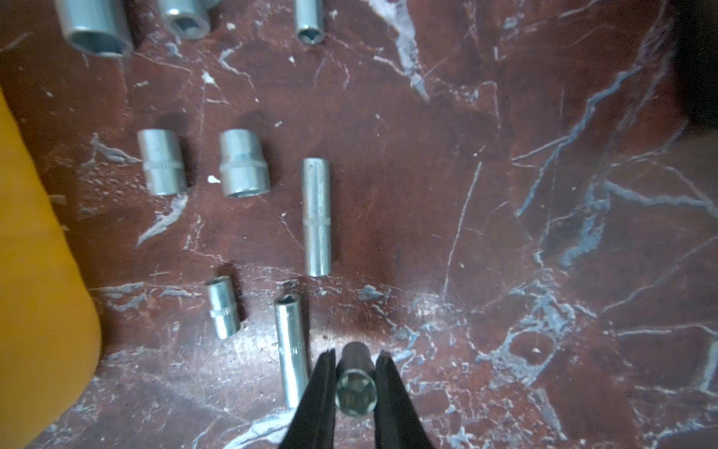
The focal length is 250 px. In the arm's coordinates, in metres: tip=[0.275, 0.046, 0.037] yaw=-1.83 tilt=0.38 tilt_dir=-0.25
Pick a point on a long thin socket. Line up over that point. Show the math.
Long thin socket: pixel (291, 350)
Where the gripper would land: (355, 328)
Offset right in the image: about -0.029 m
Offset up in the image: about -0.005 m
Image right, in the arm's axes = (cos(yaw), sin(yaw)) = (cos(-1.83), sin(-1.83)) = (-0.256, -0.967)
Image up, in the arm's axes = (-sin(yaw), cos(yaw)) = (0.967, -0.256)
Move = offset right * image right + offset up * image up = -0.029 * (-0.256, -0.967) + (-0.005) * (0.967, -0.256) = (0.003, 0.029) m
New position = tip + move = (0.275, 0.046) + (0.003, 0.029) = (0.278, 0.075) m
Distance to move = sqrt(0.003^2 + 0.029^2) = 0.029 m
Already lined up (within 0.02 m)? 0.029 >= 0.02, so no
